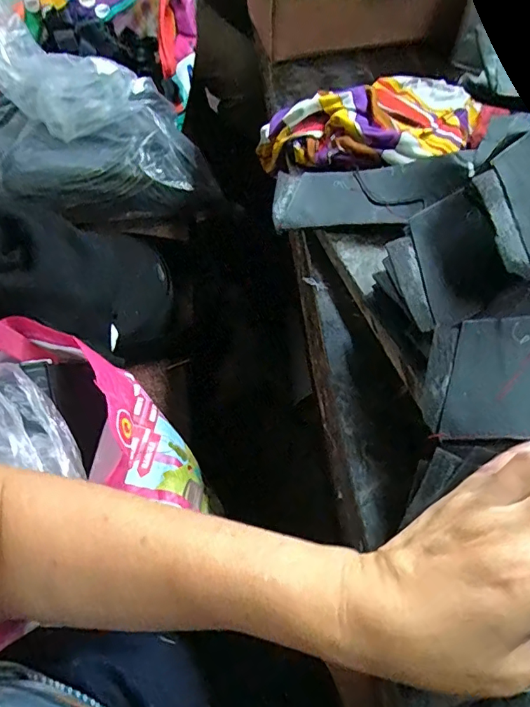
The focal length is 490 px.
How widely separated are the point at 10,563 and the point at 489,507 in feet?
0.797

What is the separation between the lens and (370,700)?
0.427 m

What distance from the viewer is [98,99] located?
0.729 m

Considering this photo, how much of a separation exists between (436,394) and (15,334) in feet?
1.349

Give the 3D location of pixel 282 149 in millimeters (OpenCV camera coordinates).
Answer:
(19, -221, 530)

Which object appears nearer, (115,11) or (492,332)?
(492,332)

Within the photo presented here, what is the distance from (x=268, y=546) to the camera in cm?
25.6

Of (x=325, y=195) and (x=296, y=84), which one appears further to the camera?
(x=296, y=84)

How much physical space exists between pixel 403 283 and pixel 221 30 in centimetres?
112.5

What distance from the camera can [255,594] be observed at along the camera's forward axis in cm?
23.7

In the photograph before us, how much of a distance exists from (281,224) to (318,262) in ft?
0.155

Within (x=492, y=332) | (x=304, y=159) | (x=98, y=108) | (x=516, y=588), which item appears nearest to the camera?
(x=516, y=588)

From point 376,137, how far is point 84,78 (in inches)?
18.92

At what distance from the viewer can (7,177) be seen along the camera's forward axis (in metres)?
0.735

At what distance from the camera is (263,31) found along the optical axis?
2.144 feet

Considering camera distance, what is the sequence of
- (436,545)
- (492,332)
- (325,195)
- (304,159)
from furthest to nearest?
(304,159) → (325,195) → (492,332) → (436,545)

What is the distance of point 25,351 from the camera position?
0.512m

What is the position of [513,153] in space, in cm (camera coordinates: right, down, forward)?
(15.4, -12.3, 30.2)

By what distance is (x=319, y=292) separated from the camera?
1.382ft

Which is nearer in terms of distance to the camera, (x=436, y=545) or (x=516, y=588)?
(x=516, y=588)

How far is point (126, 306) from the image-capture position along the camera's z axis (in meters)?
0.634

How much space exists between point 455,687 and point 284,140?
49.5cm

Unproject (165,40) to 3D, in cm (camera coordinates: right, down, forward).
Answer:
(-16.8, -52.9, 82.6)
